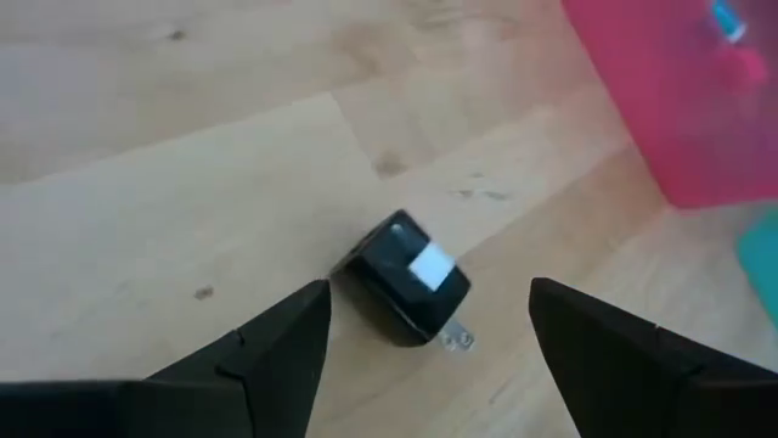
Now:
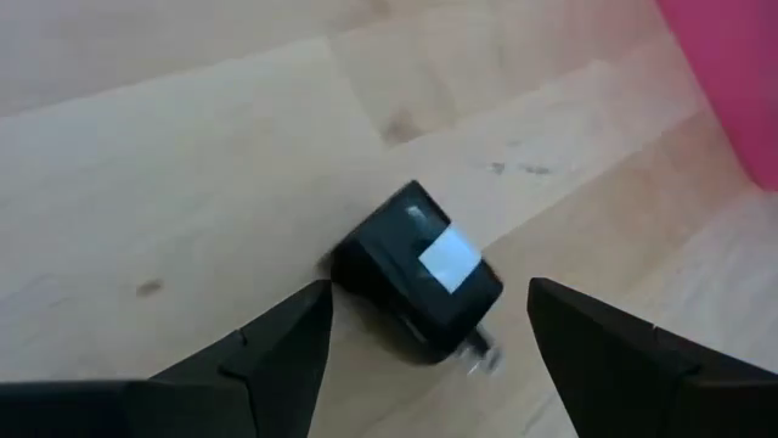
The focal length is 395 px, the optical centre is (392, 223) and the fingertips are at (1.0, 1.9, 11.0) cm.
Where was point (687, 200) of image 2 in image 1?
[616, 218]
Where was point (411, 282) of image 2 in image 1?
[402, 285]
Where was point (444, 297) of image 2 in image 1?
[427, 296]
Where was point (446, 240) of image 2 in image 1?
[428, 253]
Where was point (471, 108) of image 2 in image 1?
[443, 148]
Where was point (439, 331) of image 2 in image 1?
[424, 322]
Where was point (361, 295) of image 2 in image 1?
[362, 297]
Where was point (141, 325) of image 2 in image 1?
[198, 322]
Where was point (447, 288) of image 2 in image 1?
[430, 289]
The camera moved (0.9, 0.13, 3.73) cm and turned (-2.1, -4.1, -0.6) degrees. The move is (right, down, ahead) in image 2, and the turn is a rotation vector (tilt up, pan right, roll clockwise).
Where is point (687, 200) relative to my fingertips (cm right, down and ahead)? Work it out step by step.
Match in image 1: (616, 218)
Lens distortion: small
Without the rotation = (616, 218) rotated by (2.1, 4.1, 0.6) degrees = (655, 206)
Shift in x = 655 - 687 = -32 px
Pixels from centre = 655 - 392 = 263 px
Depth = (focal length · move right - pixels from centre · move ahead) / shift = (395 · 0.9 - 263 · 3.73) / (-32) = (355.5 - 980.99) / (-32) = -625.49 / (-32) = 19.5 cm
Right of the camera ≈ 14.8 cm
Down from the camera ≈ -1.2 cm
Offset = (right, down, depth) - fingertips = (14.8, -1.2, 19.5) - (1.0, 1.9, 11.0) = (13.8, -3.1, 8.5) cm
If I closed now, would that point be between the fingertips? no
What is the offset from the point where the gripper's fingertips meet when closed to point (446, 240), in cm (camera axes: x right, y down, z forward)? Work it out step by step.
Match in image 1: (428, 253)
Lens distortion: small, but the point shifts too little to triangulate reliably
Depth by eye ≈ 10.4 cm
Right of the camera = (x - centre x) · depth / focal length = (446 - 392) · 10.4 / 395 = 1.4 cm
Down from the camera = (y - centre y) · depth / focal length = (240 - 223) · 10.4 / 395 = 0.4 cm
Offset = (right, down, depth) - fingertips = (1.4, 0.4, 10.4) - (1.0, 1.9, 11.0) = (0.4, -1.5, -0.6) cm
If I closed now, would that point be between the fingertips? maybe
